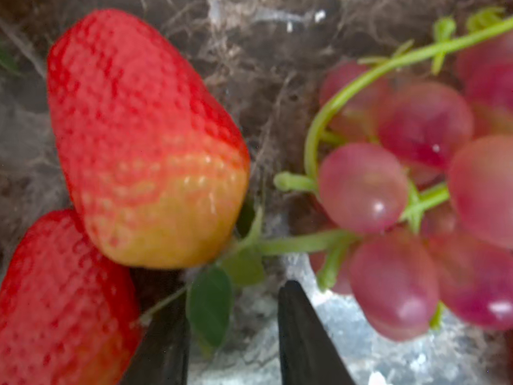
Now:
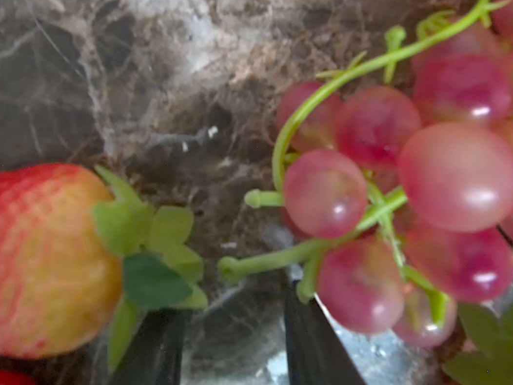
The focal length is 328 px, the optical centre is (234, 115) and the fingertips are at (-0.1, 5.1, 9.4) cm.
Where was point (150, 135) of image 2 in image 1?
[257, 8]
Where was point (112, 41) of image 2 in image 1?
out of view
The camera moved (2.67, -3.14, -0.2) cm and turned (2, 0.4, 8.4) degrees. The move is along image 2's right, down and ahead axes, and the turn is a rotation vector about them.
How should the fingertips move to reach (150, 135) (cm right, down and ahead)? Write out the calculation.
Match in image 1: (257, 8)
Lens distortion: small
Without the rotation = (257, 8) rotated by (-2, -0.4, -8.4) degrees = (240, 19)
Parallax in y = 19 - 135 = -116 px
Pixels from centre = 19 - 115 = -96 px
Depth = (focal length * move down - pixels from centre * move ahead) / parallax = (328 * (-3.14) - (-96) * (-0.2)) / (-116) = (-1029.92 - 19.2) / (-116) = -1049.12 / (-116) = 9.0 cm
Right of the camera = (x - centre x) * depth / focal length = (150 - 234) * 9.0 / 328 = -2.3 cm
Down from the camera = (y - centre y) * depth / focal length = (135 - 115) * 9.0 / 328 = 0.5 cm
From the fingertips = (right, down, depth) - fingertips = (-2.3, 0.5, 9.0) - (-0.1, 5.1, 9.4) = (-2.2, -4.6, -0.4) cm
Would closing now pinch that exact spot? no
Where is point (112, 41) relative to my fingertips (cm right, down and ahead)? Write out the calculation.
Match in image 1: out of view, so can't triangulate
Depth ≈ 9.6 cm
Right of the camera ≈ -3.6 cm
Down from the camera ≈ -2.0 cm
From the fingertips = (right, down, depth) - fingertips = (-3.6, -2.0, 9.6) - (-0.1, 5.1, 9.4) = (-3.5, -7.1, 0.2) cm
Would closing now pinch that exact spot? no
